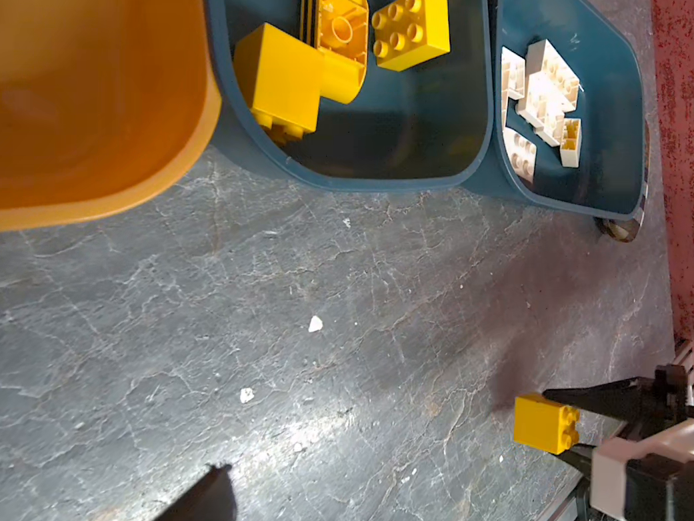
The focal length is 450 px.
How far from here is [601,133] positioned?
42.7 centimetres

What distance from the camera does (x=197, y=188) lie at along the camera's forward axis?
0.239 m

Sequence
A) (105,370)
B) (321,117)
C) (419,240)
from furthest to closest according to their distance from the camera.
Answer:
(419,240), (321,117), (105,370)

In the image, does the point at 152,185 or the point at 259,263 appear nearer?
the point at 152,185

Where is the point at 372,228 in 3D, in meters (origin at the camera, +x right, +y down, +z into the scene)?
(0.019, -0.020, 0.296)

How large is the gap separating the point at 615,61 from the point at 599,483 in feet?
1.188

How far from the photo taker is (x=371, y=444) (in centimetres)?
29.9

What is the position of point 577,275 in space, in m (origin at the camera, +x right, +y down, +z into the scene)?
(0.248, 0.017, 0.446)

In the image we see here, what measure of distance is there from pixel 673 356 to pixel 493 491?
0.457 meters

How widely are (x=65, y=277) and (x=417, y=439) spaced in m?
0.222

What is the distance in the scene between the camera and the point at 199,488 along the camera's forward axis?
0.098m

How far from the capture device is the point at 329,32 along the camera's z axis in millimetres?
248

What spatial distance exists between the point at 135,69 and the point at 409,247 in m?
0.178

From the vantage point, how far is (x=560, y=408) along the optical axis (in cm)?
31.8

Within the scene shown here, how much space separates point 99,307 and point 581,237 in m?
0.425

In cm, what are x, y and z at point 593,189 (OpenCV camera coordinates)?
(26.0, -7.0, 42.9)

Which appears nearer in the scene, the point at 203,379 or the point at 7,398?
the point at 7,398

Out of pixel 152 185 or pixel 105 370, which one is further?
pixel 105 370

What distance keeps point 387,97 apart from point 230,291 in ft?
0.487

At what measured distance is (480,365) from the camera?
35.6cm

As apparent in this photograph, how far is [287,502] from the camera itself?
0.885ft

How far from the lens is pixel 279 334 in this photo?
0.866ft

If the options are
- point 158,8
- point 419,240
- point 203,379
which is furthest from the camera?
point 419,240
